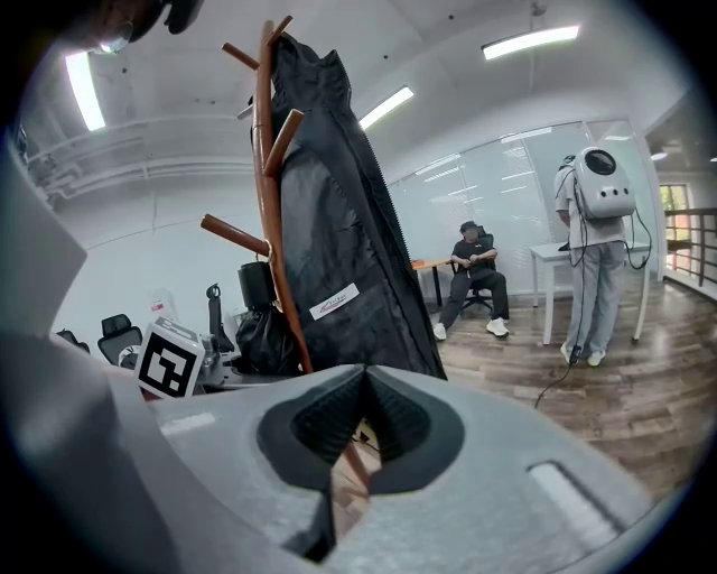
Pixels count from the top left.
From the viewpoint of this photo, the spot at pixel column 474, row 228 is 219 centimeters away.
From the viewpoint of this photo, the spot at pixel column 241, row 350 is 19 centimeters away.
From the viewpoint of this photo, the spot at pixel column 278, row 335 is 20 centimeters away.
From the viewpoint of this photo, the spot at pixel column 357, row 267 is 19 centimeters away.
